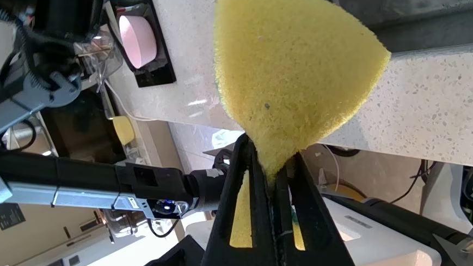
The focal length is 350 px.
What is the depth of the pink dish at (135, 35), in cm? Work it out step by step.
Actual span: about 11.0 cm
Edges: (129, 16), (146, 63)
Apparent span = sqrt((146 - 129)^2 + (63 - 16)^2) = 50 px
Depth = focal length * actual span / apparent span = 350 * 11.0 / 50 = 77.0 cm
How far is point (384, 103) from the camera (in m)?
0.357
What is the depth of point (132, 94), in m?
1.231
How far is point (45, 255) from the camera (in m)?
3.958
